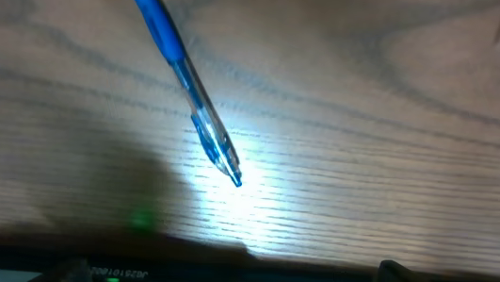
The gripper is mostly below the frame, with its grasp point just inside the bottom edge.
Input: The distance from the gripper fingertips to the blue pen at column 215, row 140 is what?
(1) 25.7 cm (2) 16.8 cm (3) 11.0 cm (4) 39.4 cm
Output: 3
